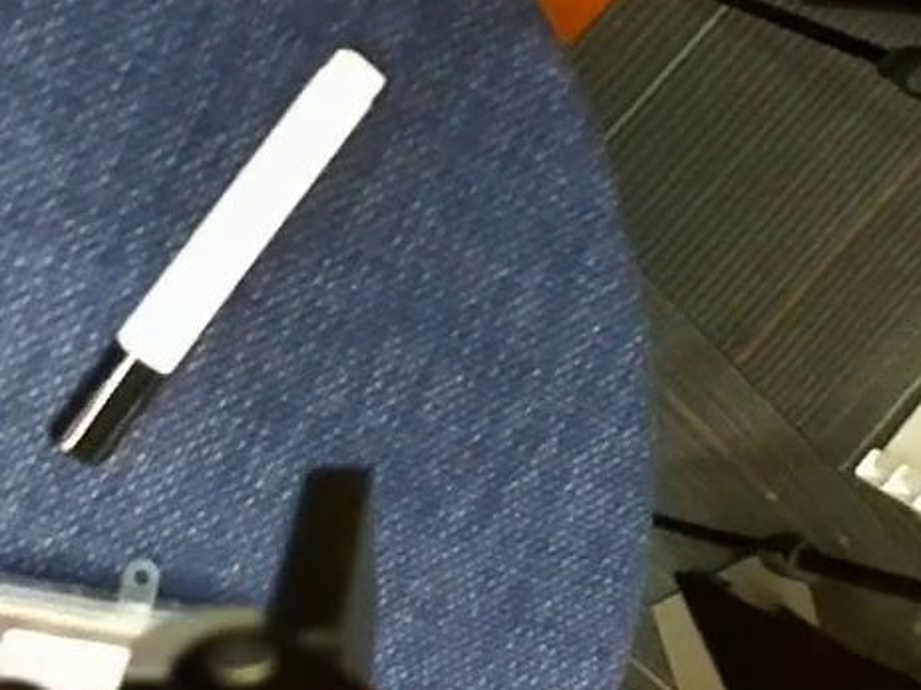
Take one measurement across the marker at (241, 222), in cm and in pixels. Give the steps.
Actual size ≈ 14.0 cm
Endpoints: (68, 454), (365, 58)
Size in pixels = sqrt((365 - 68)^2 + (454 - 58)^2) = 495 px
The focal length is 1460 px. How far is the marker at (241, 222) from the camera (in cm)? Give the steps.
Distance from the camera = focal length * actual size / size in pixels = 1460 * 14.0 / 495 = 41.3 cm
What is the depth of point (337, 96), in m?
0.41
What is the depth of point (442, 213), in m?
0.45
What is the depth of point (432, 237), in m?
0.45
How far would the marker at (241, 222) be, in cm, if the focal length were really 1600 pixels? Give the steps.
Distance from the camera = focal length * actual size / size in pixels = 1600 * 14.0 / 495 = 45.3 cm
